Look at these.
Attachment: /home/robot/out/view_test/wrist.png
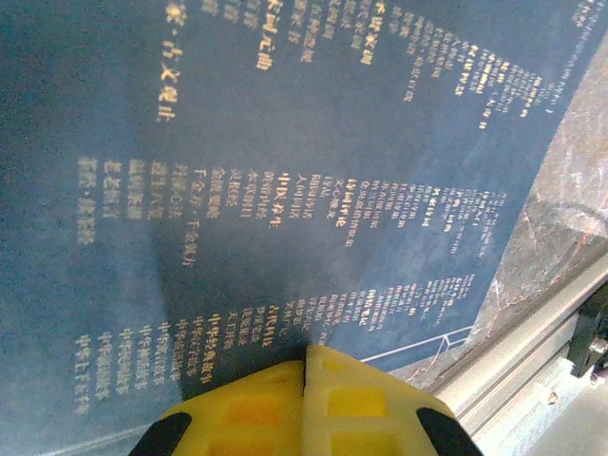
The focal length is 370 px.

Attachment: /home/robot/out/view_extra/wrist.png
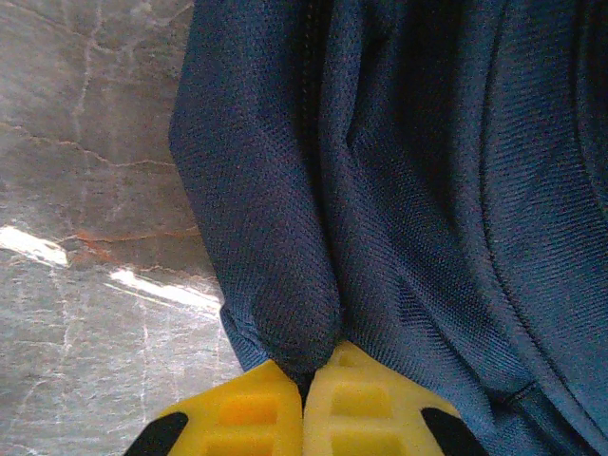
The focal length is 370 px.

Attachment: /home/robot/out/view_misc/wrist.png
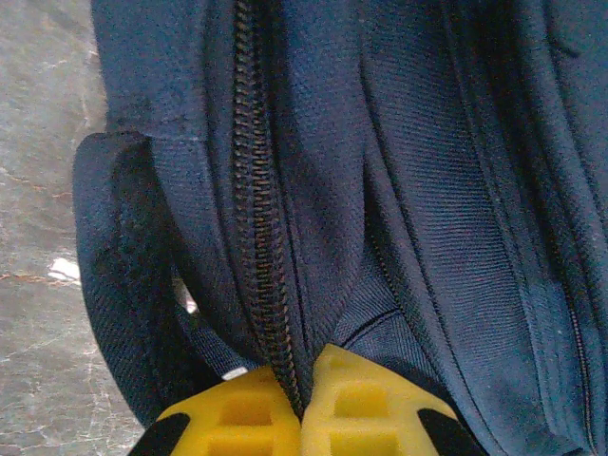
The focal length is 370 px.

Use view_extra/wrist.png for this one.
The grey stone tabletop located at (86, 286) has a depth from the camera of 98 mm.
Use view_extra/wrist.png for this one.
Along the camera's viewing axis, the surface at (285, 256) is 81 mm out.
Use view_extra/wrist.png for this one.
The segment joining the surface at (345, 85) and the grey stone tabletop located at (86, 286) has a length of 83 mm.
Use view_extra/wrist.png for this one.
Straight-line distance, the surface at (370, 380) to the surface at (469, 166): 59 mm.
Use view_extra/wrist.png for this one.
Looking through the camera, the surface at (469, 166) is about 96 mm away.
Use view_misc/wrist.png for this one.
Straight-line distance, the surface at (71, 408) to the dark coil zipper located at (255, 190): 148 mm.
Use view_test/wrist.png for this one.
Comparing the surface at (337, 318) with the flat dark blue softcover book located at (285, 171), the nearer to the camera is the flat dark blue softcover book located at (285, 171).
